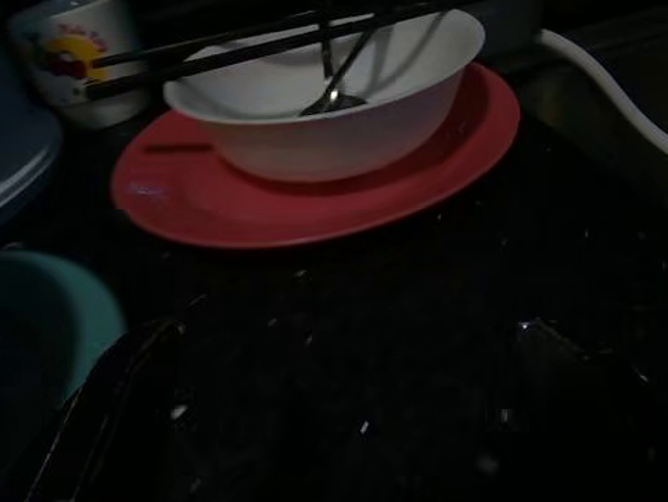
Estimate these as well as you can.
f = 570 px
Measure the straight-line distance from pixel (363, 323) to the pink plate at (308, 194). A rough figure will do.
It's about 4 inches.
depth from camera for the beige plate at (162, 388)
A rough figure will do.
I can't see the beige plate here.
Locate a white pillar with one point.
The camera can't see the white pillar from here.
